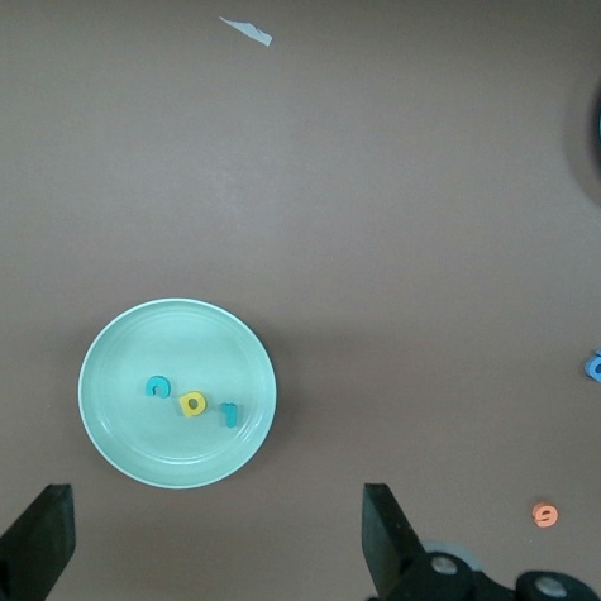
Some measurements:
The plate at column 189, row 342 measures 19.7cm across.
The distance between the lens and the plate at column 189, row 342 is 50.6cm.
